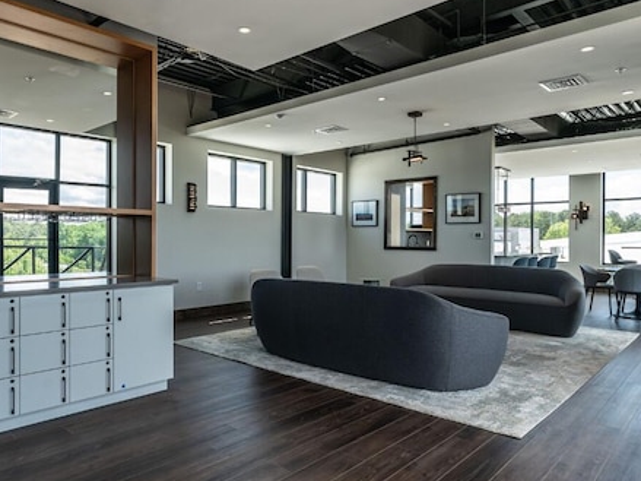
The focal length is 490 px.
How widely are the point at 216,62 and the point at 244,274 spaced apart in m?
3.78

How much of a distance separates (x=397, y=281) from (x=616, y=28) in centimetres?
499

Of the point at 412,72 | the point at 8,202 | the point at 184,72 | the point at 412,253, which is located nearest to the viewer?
the point at 8,202

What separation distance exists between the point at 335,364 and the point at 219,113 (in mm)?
4710

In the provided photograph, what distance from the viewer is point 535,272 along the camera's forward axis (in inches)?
292

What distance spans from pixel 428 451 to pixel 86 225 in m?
3.28

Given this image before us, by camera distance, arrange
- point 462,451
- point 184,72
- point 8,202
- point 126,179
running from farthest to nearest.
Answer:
point 184,72 > point 126,179 > point 8,202 > point 462,451

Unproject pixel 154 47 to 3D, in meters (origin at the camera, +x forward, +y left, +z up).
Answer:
(4.20, 1.47, 1.69)

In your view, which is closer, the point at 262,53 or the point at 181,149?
the point at 262,53

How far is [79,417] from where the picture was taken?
3.36 meters

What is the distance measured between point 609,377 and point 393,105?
3.82m

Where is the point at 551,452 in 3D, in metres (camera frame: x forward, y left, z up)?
(3.09, -1.36, -1.26)

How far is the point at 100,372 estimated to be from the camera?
354cm

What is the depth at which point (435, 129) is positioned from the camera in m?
7.96

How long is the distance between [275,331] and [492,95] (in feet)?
12.4

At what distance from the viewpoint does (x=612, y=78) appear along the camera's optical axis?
5.54 metres

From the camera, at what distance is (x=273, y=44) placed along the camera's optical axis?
14.6 feet

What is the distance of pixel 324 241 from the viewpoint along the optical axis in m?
10.7

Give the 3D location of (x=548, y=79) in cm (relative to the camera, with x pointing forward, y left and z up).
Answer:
(554, -240, 171)

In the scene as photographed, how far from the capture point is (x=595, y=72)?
533 cm

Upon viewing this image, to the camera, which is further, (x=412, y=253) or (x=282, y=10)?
(x=412, y=253)

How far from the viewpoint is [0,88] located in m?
3.71
